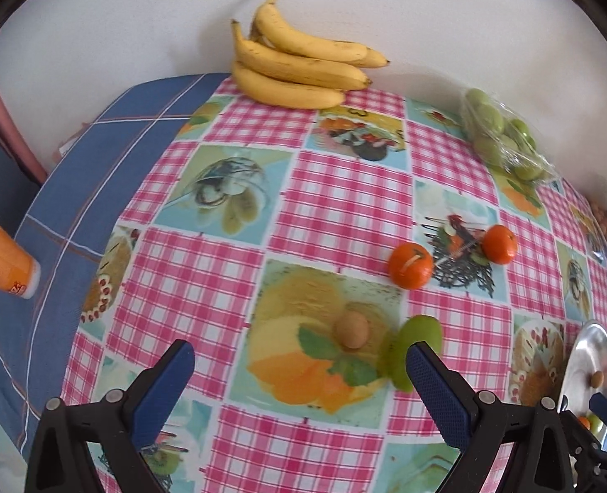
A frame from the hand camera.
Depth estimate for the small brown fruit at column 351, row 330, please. It's roughly 16.2 centimeters from the lens.
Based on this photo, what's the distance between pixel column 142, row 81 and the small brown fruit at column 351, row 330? They're about 62.0 centimeters apart.
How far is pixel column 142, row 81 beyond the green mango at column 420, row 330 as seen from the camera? My estimate is 23.8 centimeters.
